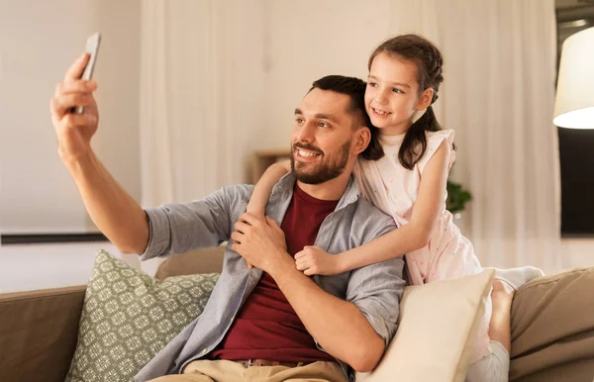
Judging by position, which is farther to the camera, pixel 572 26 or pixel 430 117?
pixel 572 26

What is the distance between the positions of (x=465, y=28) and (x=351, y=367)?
2.52 meters

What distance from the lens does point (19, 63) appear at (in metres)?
2.38

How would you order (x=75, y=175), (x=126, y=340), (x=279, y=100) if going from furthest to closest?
(x=279, y=100), (x=126, y=340), (x=75, y=175)

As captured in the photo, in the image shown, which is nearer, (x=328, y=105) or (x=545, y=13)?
(x=328, y=105)

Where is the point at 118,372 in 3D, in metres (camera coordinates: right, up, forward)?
(-0.48, -0.49, 1.55)

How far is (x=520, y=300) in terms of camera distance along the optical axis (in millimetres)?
1534

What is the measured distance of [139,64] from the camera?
3004mm

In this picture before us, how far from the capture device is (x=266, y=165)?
3.78 m

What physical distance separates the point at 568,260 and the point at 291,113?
1.98 metres

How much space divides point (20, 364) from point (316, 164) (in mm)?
953

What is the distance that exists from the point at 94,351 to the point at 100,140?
1.46m

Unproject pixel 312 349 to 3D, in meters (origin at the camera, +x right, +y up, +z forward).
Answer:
(0.04, -0.39, 1.42)

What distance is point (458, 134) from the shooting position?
3.31m

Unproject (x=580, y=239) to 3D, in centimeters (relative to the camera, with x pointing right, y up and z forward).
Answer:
(152, -26, 312)

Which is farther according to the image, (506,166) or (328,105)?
(506,166)

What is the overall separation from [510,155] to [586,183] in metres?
0.44

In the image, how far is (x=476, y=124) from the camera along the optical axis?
3275mm

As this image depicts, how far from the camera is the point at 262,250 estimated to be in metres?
1.45

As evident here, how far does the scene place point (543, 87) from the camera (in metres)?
3.15

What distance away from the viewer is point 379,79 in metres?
1.54

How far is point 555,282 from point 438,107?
6.52 feet

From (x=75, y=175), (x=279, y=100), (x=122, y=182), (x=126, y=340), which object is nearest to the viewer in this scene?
(x=75, y=175)
